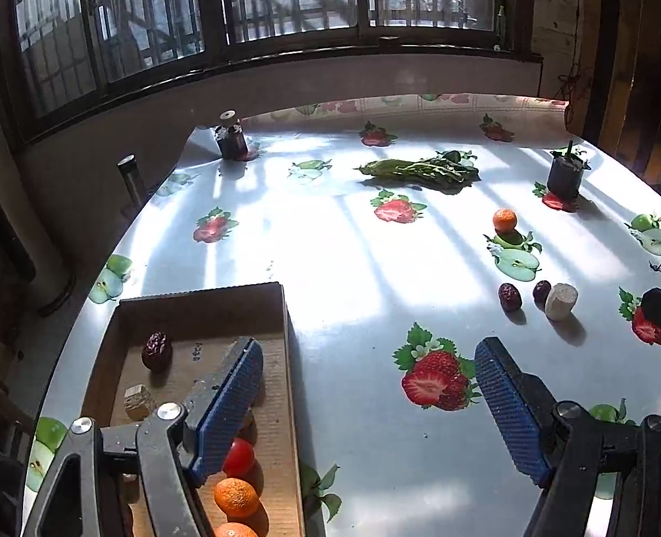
- Judging by depth only, is the red date at (157, 351) nearer to the viewer than the red tomato at (239, 457)? Answer yes or no.
= No.
- Judging by depth only, is the dark fruit at (541, 290) nearer to the viewer than point (343, 124)? Answer yes or no.
= Yes.
- Judging by depth only, is point (527, 50) nearer to the viewer than point (570, 346)? Answer yes or no.
= No.
- Judging by depth only, is point (404, 315) nearer to the viewer than point (405, 125)? Answer yes or no.
= Yes.
- Judging by depth only, is point (208, 450) nearer to the viewer than point (538, 491)? Answer yes or no.
= Yes.
- Calculate the distance from the dark fruit at (541, 290) to the red tomato at (239, 457). (Unit: centimeters)
= 31.8
